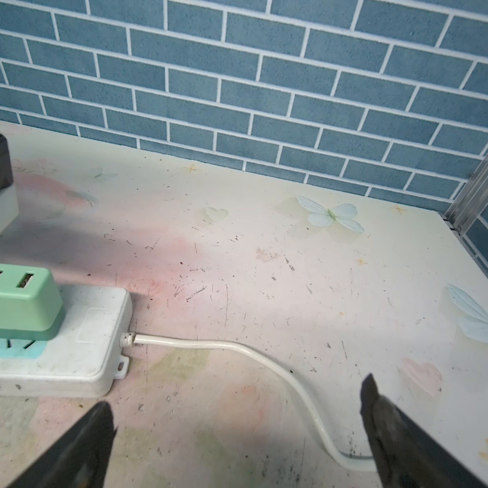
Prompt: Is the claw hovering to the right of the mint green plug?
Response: yes

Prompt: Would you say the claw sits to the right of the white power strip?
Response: yes

